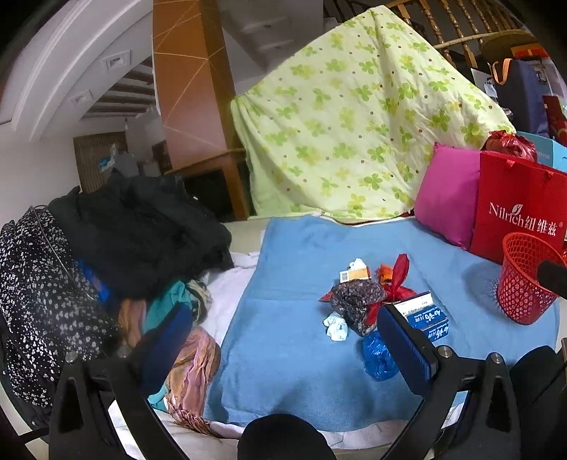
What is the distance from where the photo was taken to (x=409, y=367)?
2.62 inches

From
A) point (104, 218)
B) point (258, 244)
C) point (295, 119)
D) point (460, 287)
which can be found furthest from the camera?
point (295, 119)

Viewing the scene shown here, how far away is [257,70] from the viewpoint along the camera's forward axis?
3084 millimetres

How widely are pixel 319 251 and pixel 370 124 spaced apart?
2.677ft

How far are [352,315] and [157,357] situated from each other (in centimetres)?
41.1

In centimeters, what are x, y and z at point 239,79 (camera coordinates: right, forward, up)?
(-82.7, 318.2, 306.2)

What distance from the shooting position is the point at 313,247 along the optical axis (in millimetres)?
822

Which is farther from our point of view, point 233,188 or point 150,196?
point 233,188

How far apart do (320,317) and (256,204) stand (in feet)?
3.138

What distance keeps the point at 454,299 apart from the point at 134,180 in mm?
1070

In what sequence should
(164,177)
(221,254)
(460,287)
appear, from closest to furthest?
(460,287) < (221,254) < (164,177)

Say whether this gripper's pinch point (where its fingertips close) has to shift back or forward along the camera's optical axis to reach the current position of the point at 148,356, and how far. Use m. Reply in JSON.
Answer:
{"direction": "back", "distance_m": 0.070}

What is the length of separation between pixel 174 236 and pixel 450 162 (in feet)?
3.484

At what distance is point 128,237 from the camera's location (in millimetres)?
567

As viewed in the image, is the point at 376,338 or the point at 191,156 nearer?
the point at 376,338

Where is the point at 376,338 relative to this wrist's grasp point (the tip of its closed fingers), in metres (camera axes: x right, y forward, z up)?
(0.164, 0.199, -0.133)

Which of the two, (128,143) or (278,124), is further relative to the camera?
(128,143)

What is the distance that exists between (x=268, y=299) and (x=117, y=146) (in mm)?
4803

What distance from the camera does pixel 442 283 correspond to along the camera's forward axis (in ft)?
1.491

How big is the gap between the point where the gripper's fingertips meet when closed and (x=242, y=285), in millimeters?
607

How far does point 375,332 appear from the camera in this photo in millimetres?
348

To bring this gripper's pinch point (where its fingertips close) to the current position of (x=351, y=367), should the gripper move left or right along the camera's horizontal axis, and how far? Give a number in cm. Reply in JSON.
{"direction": "right", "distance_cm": 12.7}

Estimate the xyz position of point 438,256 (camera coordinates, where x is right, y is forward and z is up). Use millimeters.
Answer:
(499, 566, -45)

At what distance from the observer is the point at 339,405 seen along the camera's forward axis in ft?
0.932

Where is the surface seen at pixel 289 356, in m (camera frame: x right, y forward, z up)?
(0.013, 0.406, -0.234)

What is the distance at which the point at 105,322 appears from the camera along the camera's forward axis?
1.117 ft

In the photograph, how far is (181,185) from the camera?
3.538ft
